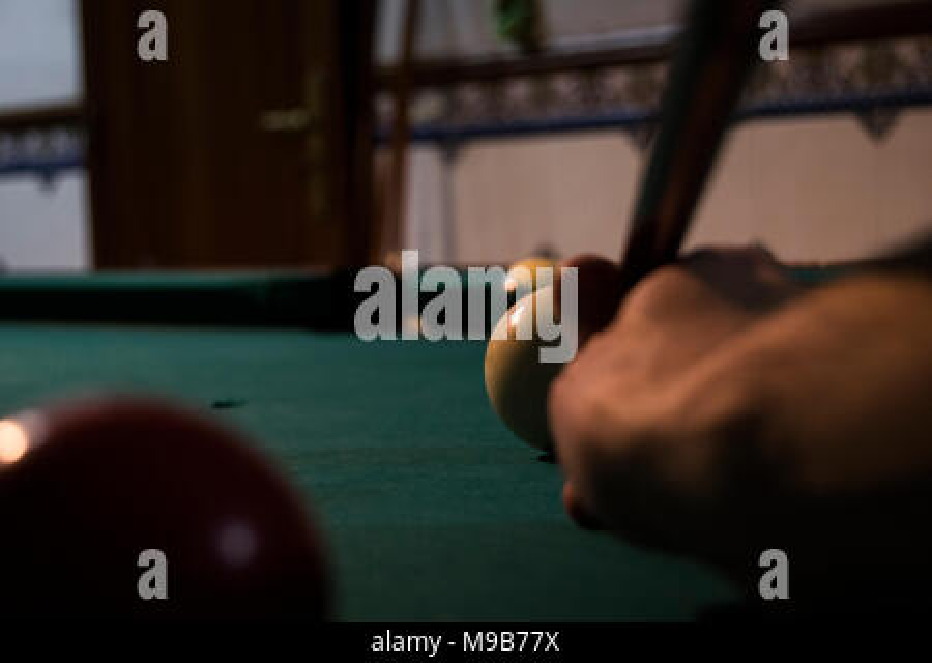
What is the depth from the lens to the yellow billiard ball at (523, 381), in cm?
58.0
